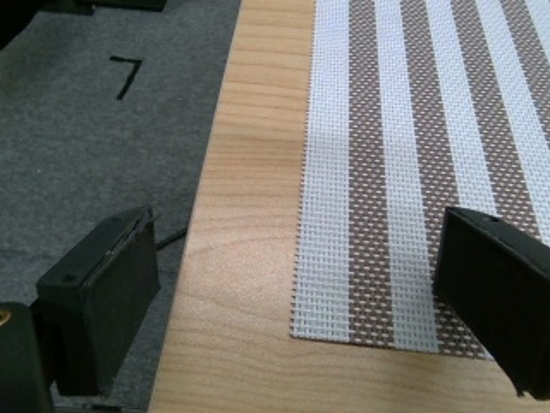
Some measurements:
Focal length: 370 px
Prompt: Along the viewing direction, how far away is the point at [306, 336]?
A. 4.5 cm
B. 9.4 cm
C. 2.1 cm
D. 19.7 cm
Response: B

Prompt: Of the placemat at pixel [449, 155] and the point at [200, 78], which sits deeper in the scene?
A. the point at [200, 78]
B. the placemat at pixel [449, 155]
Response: A

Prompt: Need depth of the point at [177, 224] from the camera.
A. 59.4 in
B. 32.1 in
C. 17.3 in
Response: B

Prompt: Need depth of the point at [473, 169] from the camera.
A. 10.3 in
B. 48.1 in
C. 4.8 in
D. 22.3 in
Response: C

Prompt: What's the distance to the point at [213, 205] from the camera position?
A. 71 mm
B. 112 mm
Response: B

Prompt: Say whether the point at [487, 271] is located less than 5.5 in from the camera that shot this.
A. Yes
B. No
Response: A

